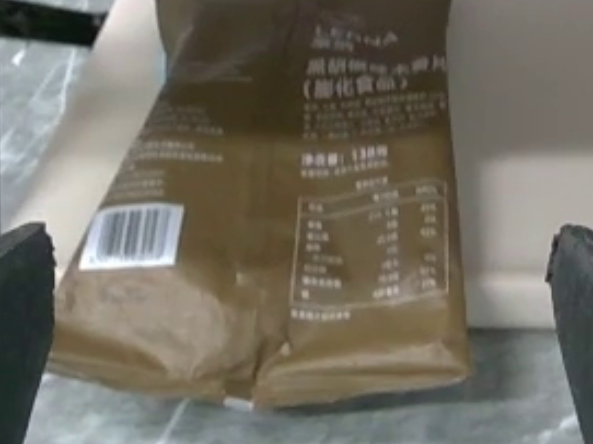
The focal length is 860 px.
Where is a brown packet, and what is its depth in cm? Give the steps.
Location: (285, 211)
Endpoints: (105, 196), (453, 183)
Apparent span = √((453 - 105)² + (196 - 183)²) = 348 px
Physical span ≈ 17.0 cm
Distance from the camera = focal length · physical span / apparent span = 860 · 17.0 / 348 = 42.0 cm
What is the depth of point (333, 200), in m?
0.413
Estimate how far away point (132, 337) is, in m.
0.381
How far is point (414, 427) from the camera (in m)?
0.375
